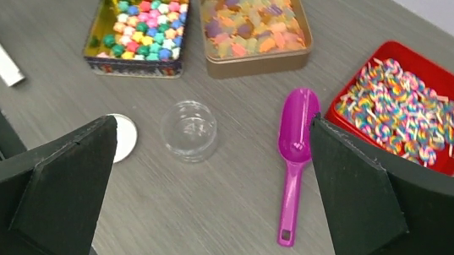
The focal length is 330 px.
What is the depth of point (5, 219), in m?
0.072
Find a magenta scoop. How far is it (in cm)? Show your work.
Pixel: (302, 105)
Edges: (278, 242), (304, 89)
Size in the image = √((304 - 278)² + (242 - 89)²) = 155 px
Physical size ≈ 22.3 cm
Depth = focal length × physical size / size in the image = 330 × 22.3 / 155 = 47.5 cm
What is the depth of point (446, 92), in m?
0.535
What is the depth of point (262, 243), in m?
0.456
